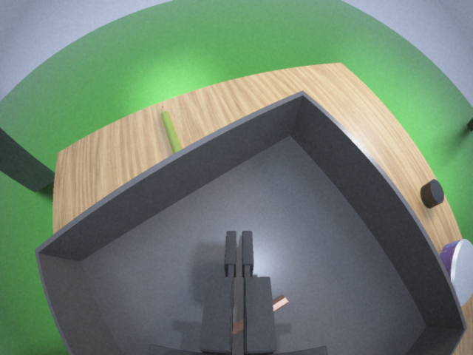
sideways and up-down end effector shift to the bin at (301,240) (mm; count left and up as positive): (-55, -18)
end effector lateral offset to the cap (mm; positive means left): -235
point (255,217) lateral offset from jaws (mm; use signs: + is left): -14
